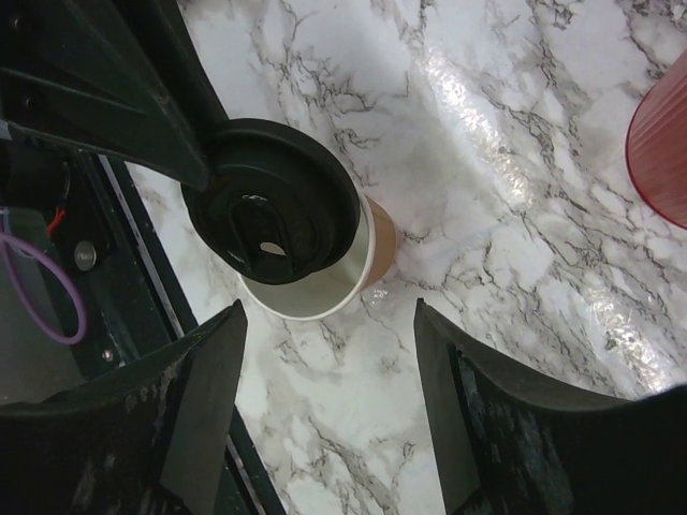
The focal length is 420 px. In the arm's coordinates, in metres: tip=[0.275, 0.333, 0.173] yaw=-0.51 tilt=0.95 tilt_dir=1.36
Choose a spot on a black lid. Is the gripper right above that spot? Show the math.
Black lid: pixel (280, 192)
Spot straight below the gripper: (423, 291)
Error right in the image ≈ -0.030 m
Error up in the image ≈ 0.049 m
Image right, in the arm's axes = (cos(yaw), sin(yaw)) = (cos(-0.51), sin(-0.51)) = (0.873, -0.488)
Image up, in the arm's axes = (-sin(yaw), cos(yaw)) = (0.488, 0.873)
Move = error right × image right + error up × image up = -0.030 × (0.873, -0.488) + 0.049 × (0.488, 0.873) = (-0.002, 0.057) m
Target = tip + move = (0.275, 0.333) + (-0.002, 0.057) = (0.273, 0.390) m
Distance to move = √((-0.002)² + 0.057²) = 0.057 m
Lined up (within 0.02 m)? 0.057 ≥ 0.02, so no
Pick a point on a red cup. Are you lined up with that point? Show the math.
Red cup: pixel (657, 134)
Spot straight below the gripper: (423, 291)
Error right in the image ≈ 0.125 m
Error up in the image ≈ 0.079 m
Image right, in the arm's axes = (cos(yaw), sin(yaw)) = (cos(-0.51), sin(-0.51)) = (0.873, -0.488)
Image up, in the arm's axes = (-sin(yaw), cos(yaw)) = (0.488, 0.873)
Move = error right × image right + error up × image up = 0.125 × (0.873, -0.488) + 0.079 × (0.488, 0.873) = (0.148, 0.008) m
Target = tip + move = (0.275, 0.333) + (0.148, 0.008) = (0.423, 0.341) m
Distance to move = √(0.148² + 0.008²) = 0.148 m
Lined up (within 0.02 m)? 0.148 ≥ 0.02, so no
